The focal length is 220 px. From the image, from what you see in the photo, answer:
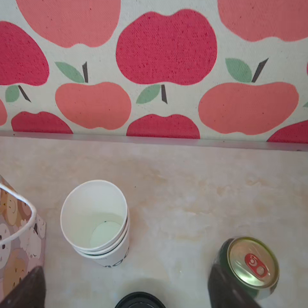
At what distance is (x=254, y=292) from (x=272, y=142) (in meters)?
0.378

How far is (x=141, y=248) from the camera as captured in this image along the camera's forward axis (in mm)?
382

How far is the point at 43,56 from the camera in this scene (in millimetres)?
421

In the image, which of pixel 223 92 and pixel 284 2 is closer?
pixel 284 2

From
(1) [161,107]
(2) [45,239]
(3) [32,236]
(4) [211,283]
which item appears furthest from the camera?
(1) [161,107]

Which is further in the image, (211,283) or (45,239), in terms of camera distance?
(45,239)

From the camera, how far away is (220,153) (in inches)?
19.92

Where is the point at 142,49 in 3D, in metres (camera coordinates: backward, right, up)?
(-0.406, -0.024, 0.185)

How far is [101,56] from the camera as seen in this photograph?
0.419m

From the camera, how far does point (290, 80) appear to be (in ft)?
1.441

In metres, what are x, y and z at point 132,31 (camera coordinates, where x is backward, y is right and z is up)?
(-0.385, -0.041, 0.206)

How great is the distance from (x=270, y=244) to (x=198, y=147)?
221mm

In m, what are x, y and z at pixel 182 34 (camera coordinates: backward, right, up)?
(-0.386, 0.047, 0.195)

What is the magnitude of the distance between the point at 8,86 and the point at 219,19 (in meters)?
0.471

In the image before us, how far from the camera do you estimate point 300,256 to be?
38.1 centimetres

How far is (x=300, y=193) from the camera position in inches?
17.57

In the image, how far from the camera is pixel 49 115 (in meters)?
0.536

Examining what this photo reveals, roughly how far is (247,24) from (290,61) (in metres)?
0.105

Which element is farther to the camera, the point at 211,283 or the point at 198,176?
the point at 198,176

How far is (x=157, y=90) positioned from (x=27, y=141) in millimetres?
363

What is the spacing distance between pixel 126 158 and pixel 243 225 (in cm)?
26.4

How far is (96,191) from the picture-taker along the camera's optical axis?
12.00 inches

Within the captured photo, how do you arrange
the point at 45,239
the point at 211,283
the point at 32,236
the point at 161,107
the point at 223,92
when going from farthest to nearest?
the point at 161,107 → the point at 223,92 → the point at 45,239 → the point at 32,236 → the point at 211,283
